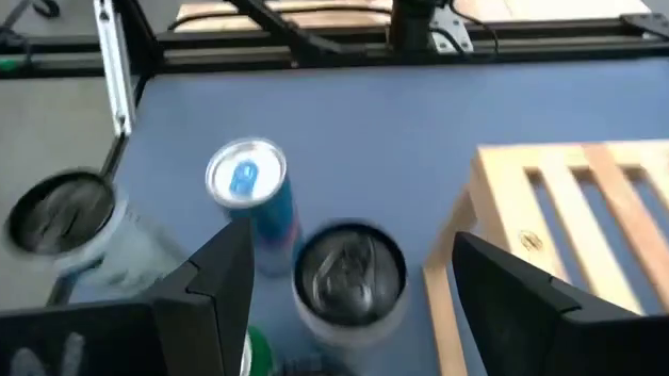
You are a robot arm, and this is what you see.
> Depth of point [175, 203] from the viewer? Tell me briefly.
I'd say 0.358 metres.
> Is point [280, 323] in excess of 0.5 metres from the lens? True or false?
False
> Estimate, in the real 3D scene, the distance from point [11, 242] to point [358, 96]. Tell me briefly.
Looks like 0.363 metres.
> Estimate depth: point [335, 102]. Tell me briefly.
It's about 0.438 metres away.
> Distance from camera to point [499, 131]: does it exceed 0.92 metres? True or false?
False
> How far is point [11, 242] from where the picture was taken? Tell me briefly.
0.171 metres.
> does point [303, 153] sit further than 0.6 metres away from the lens
True or false?
False
